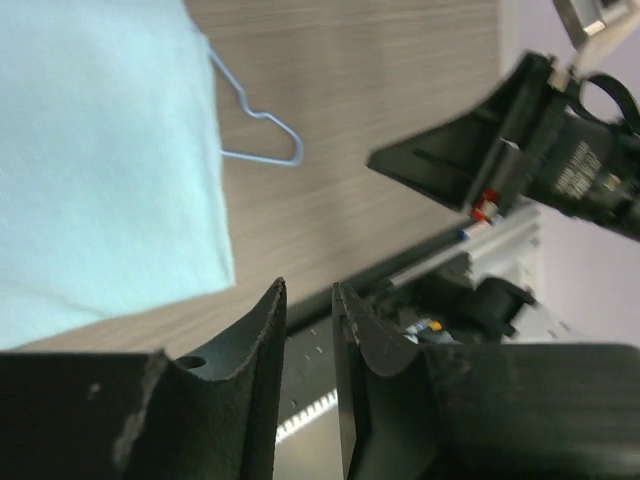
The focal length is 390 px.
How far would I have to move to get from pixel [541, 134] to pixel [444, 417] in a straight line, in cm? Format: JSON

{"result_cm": 23.2}

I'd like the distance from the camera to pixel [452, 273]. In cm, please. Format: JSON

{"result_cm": 60.1}

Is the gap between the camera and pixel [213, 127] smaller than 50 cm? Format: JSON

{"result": true}

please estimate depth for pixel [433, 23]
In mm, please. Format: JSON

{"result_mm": 496}

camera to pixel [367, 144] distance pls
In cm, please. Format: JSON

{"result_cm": 47.4}

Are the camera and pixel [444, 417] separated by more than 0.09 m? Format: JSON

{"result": false}

